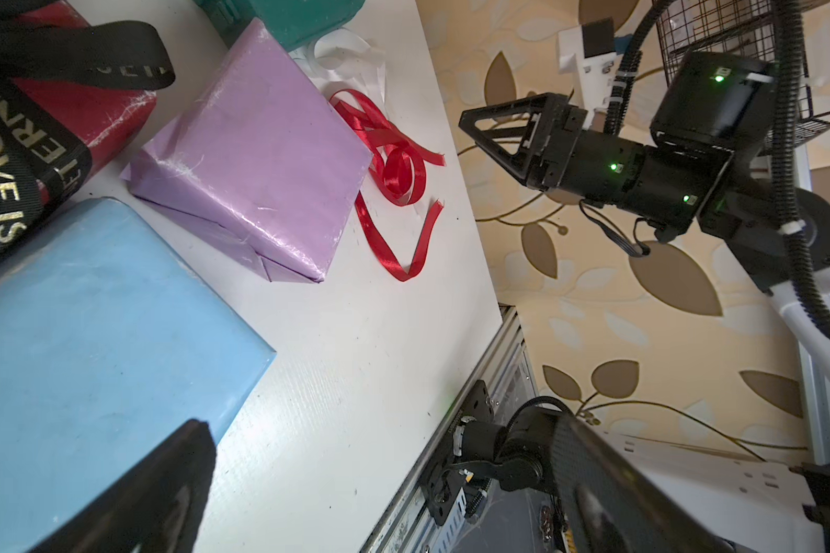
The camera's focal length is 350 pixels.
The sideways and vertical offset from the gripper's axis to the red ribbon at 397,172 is 18 millimeters to the right and 50 millimeters down.
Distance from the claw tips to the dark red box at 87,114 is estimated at 199 millimeters.
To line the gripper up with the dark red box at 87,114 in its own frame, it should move 147 millimeters to the left and 61 millimeters up.
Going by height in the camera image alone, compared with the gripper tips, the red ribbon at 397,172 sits higher.
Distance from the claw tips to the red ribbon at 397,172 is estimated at 397 millimeters.
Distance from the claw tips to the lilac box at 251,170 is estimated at 190 millimeters.
